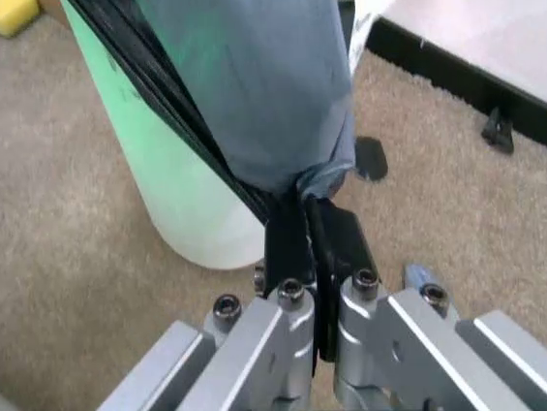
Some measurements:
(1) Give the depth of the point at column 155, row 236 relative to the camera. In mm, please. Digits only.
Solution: 383
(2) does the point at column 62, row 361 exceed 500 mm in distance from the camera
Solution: No.
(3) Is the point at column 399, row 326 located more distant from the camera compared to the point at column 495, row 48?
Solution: No.
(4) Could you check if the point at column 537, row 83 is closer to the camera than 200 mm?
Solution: No.
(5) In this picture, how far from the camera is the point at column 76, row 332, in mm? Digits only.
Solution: 329
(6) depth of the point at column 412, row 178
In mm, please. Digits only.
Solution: 465
